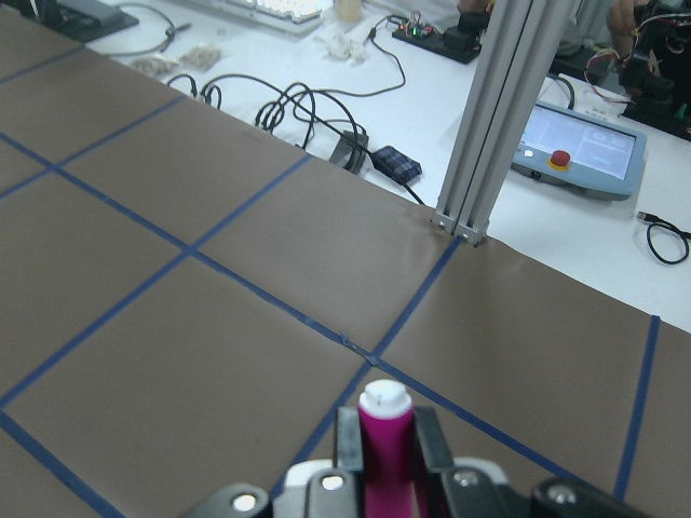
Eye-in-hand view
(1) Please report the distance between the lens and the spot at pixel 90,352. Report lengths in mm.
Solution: 473mm
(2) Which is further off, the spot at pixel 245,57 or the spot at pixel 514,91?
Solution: the spot at pixel 245,57
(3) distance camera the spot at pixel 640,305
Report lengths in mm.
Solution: 642mm
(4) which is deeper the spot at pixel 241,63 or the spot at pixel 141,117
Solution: the spot at pixel 241,63
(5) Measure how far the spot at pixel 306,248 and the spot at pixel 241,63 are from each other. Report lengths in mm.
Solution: 576mm
